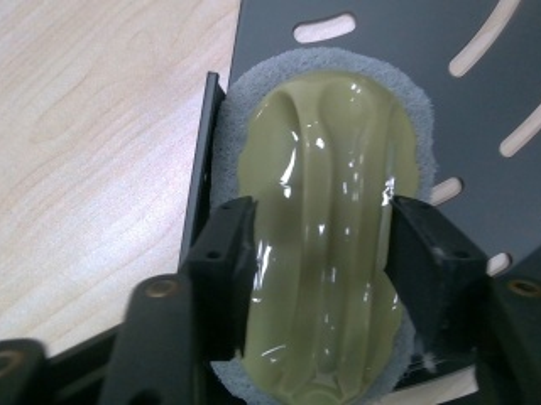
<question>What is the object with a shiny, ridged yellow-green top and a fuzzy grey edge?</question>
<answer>A scrubbing sponge with a handle</answer>
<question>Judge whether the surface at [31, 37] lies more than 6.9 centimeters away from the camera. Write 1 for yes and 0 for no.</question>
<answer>1</answer>
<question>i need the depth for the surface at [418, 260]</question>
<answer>7.8 centimeters.</answer>
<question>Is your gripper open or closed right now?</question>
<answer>It is partly open, with its black fingers on either side of an object.</answer>
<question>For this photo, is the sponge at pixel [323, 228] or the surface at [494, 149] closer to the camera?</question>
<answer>The sponge at pixel [323, 228].</answer>
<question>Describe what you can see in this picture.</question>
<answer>Black gripper fingers sit on either side of a glossy yellow-green scrubber with a grey pad, above a dark slotted surface beside a light wood-grain one.</answer>
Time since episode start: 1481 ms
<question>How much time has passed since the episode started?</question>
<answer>1481 ms have passed since the episode started.</answer>
